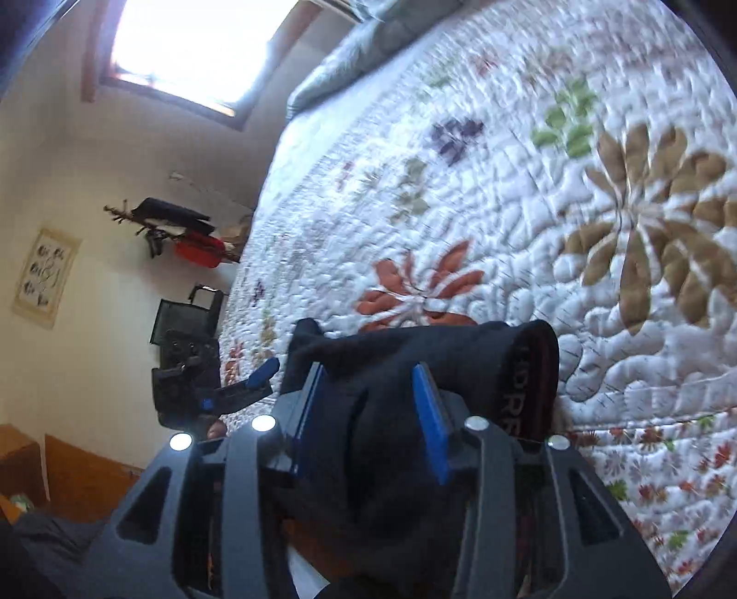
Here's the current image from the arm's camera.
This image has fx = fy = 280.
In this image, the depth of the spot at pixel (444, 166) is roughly 24 centimetres.
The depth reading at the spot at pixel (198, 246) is 218 centimetres.
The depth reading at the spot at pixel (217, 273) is 249 centimetres.
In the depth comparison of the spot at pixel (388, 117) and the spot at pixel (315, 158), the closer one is the spot at pixel (388, 117).
